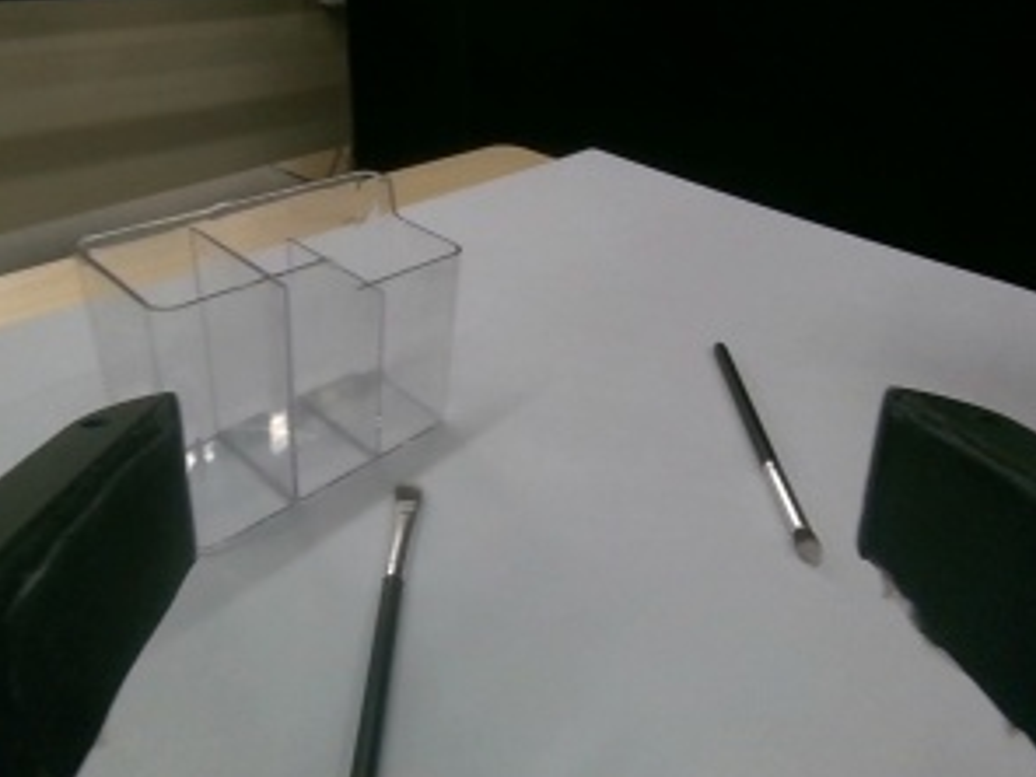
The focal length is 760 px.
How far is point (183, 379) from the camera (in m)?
0.228
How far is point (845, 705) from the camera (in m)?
0.239
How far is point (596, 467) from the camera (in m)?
0.327
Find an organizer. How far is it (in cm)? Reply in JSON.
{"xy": [285, 327], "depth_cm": 24.5}
